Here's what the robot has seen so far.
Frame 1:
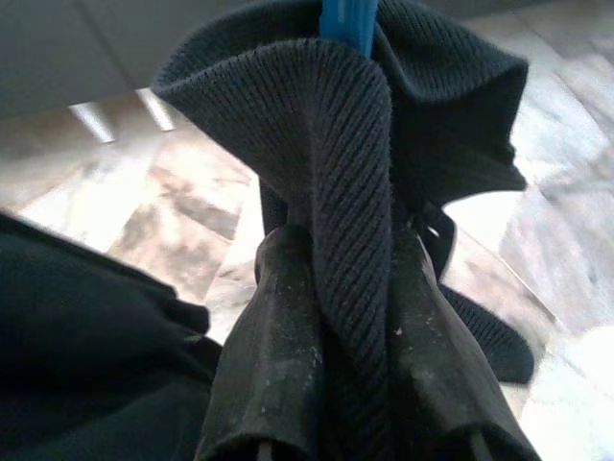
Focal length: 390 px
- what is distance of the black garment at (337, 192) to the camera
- 6.0 cm
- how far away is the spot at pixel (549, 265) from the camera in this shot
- 75.0 cm
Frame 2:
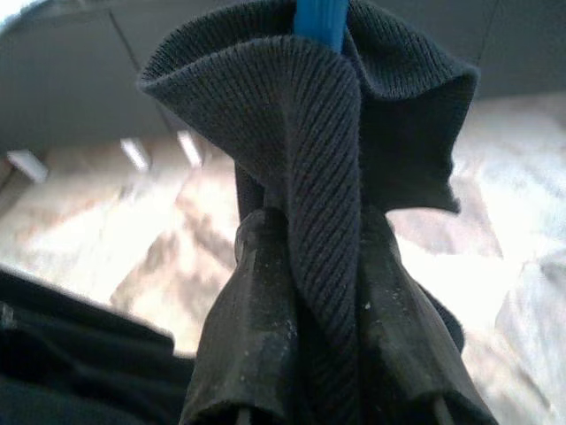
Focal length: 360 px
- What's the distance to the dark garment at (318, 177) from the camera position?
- 5.9 cm
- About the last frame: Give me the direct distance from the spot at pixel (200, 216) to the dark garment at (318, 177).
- 99.7 cm
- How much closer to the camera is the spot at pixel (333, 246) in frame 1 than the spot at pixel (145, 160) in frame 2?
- 109.8 cm
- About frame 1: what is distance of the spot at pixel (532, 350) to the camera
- 67.5 cm
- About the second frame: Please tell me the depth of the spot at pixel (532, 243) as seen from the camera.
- 83.9 cm
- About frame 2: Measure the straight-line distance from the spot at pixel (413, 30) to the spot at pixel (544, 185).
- 106.9 cm
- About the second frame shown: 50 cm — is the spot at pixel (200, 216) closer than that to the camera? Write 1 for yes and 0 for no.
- 0
